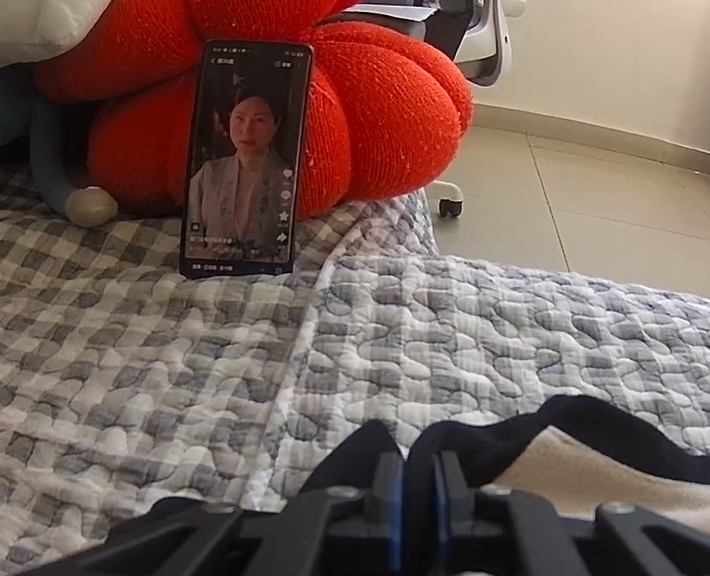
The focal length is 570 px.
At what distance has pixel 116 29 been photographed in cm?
36.3

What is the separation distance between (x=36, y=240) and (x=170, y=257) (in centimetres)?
11.0

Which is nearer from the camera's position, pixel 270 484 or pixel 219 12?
pixel 270 484

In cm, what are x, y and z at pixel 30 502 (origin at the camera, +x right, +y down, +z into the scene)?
(-14.7, 9.1, 20.9)

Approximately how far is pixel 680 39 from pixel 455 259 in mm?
2066

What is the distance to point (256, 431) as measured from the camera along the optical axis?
0.826ft

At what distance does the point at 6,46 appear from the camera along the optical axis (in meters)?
0.325

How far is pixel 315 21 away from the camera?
42.5cm

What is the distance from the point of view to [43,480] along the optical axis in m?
0.219

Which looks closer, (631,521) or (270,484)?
(631,521)

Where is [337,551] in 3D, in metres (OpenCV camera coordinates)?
(-0.004, 0.044, 0.088)

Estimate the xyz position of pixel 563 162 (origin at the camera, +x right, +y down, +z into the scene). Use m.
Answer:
(0.710, -0.445, 1.839)

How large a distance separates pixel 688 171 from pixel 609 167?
1.454 feet

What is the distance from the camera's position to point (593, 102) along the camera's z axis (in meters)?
2.001

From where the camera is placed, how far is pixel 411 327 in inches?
12.07

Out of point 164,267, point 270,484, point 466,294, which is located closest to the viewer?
point 270,484

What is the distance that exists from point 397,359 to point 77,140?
15.73 inches

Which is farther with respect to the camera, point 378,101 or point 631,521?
point 378,101

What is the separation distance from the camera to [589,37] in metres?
1.880

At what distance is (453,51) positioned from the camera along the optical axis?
93.7 centimetres

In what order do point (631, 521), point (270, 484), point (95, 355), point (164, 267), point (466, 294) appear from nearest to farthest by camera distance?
point (631, 521)
point (270, 484)
point (95, 355)
point (466, 294)
point (164, 267)

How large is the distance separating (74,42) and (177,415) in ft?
0.844

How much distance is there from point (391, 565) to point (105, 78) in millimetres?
419
